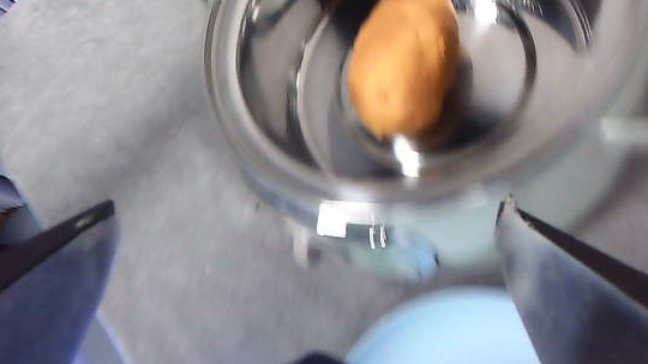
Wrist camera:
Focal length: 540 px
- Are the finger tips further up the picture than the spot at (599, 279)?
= yes
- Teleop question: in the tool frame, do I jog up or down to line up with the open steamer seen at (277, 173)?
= down
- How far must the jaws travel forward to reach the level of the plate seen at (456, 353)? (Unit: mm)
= 131
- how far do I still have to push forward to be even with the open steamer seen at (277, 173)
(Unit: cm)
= 12.9
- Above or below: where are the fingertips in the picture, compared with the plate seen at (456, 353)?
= above
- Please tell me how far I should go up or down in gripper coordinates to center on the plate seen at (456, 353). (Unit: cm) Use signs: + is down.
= 17.6
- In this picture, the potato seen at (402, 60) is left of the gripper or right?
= right
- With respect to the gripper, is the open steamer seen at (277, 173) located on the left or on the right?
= left
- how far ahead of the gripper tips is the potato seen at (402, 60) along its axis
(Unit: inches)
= 7.0
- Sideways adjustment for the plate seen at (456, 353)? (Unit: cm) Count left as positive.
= -8.7
